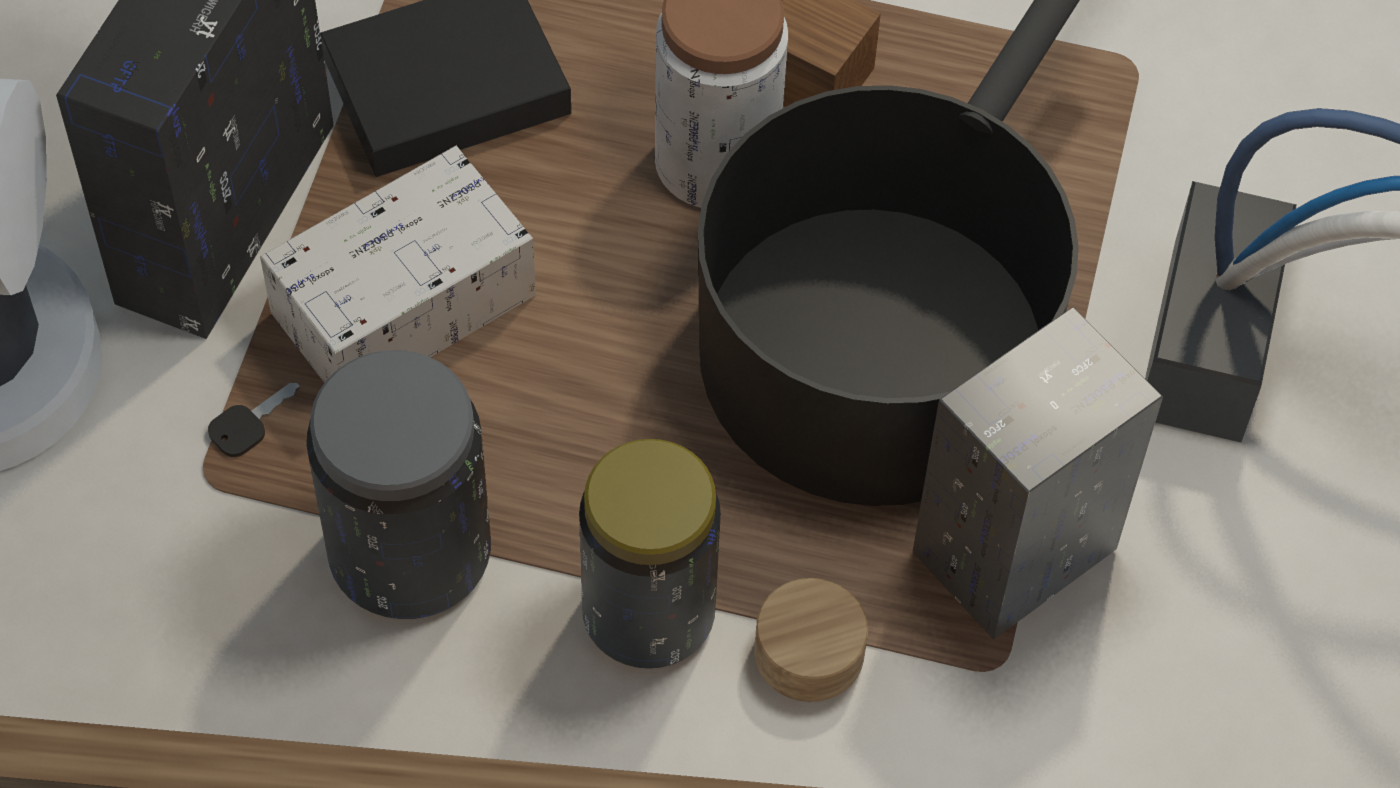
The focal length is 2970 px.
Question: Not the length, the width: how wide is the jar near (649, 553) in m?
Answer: 0.07 m.

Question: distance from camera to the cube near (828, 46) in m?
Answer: 1.70 m.

